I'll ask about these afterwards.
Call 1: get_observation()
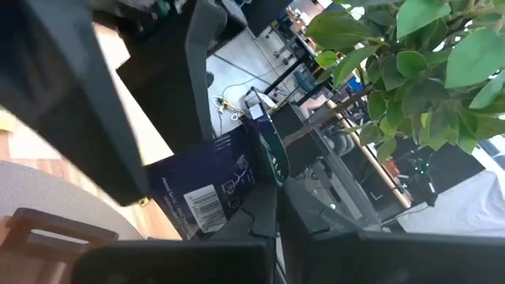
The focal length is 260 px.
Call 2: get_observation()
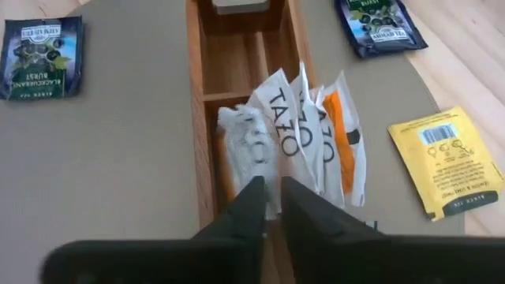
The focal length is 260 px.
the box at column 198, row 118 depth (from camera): 15.3 centimeters
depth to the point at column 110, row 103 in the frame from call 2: 20.7 centimeters
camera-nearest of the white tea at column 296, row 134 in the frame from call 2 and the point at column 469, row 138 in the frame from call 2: the white tea at column 296, row 134 in the frame from call 2
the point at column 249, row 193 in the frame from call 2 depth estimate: 8.6 centimeters
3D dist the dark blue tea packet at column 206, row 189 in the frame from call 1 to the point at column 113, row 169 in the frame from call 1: 3.7 centimeters
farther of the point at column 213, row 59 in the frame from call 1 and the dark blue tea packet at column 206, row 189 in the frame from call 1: the point at column 213, row 59 in the frame from call 1
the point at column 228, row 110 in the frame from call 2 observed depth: 14.3 centimeters
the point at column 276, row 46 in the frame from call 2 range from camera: 21.1 centimeters
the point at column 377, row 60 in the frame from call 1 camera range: 20.4 centimeters
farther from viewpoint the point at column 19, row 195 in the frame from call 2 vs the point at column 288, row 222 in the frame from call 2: the point at column 19, row 195 in the frame from call 2
